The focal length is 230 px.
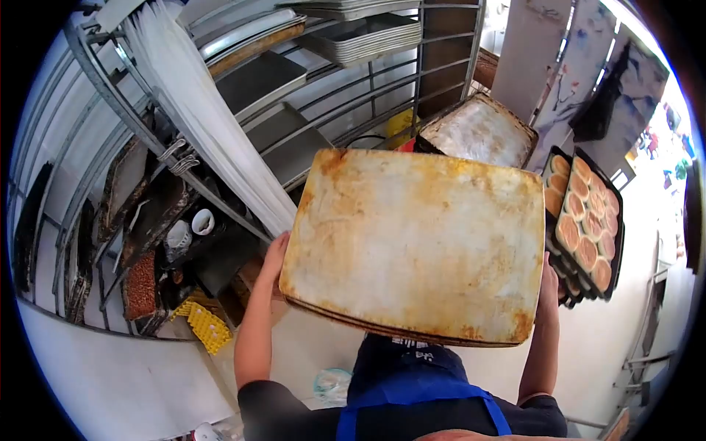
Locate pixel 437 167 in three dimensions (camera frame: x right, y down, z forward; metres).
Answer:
(0.179, -0.108, 0.463)

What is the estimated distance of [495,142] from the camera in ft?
2.69

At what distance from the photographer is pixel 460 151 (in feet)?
2.54

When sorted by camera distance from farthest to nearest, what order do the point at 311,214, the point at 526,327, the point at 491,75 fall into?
the point at 491,75, the point at 311,214, the point at 526,327

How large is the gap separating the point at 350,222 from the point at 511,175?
379 mm

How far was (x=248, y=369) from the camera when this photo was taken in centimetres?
35.2

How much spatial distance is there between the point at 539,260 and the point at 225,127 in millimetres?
809

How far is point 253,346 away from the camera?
38.2cm

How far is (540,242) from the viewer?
0.35 metres

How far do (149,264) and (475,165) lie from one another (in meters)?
1.45

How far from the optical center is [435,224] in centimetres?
43.2

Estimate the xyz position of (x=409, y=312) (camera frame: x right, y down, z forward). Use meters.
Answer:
(0.104, 0.184, 0.398)

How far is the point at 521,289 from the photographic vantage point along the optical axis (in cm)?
33.9

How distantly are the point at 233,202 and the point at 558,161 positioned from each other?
4.708 feet

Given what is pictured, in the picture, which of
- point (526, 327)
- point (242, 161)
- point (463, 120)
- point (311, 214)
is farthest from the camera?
point (463, 120)

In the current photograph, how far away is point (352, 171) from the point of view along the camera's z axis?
1.698 ft

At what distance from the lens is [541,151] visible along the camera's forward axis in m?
1.09

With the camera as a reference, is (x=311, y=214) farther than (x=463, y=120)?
No

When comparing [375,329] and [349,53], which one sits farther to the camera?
[349,53]

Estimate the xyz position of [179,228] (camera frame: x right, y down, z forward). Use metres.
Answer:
(-0.751, 0.050, 0.755)

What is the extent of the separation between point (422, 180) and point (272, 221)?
2.087 ft

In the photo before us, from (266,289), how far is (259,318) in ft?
0.23

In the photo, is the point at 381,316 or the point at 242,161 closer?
the point at 381,316
